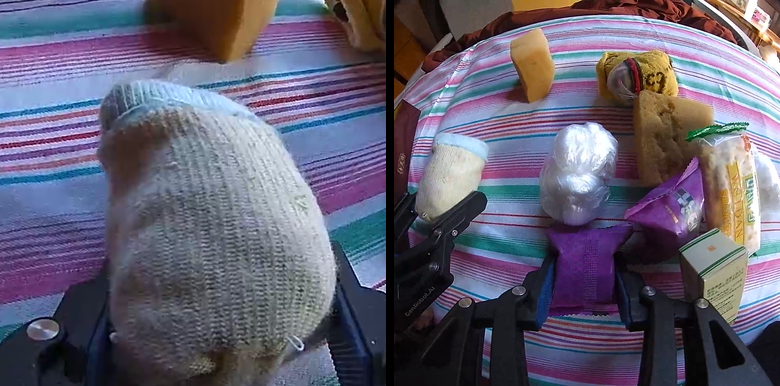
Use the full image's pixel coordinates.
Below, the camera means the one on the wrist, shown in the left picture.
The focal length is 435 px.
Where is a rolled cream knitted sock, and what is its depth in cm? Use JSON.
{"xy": [209, 234], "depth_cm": 7.9}
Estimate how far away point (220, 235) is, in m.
0.079
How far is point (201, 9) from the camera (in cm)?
19.0
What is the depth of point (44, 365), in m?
0.067
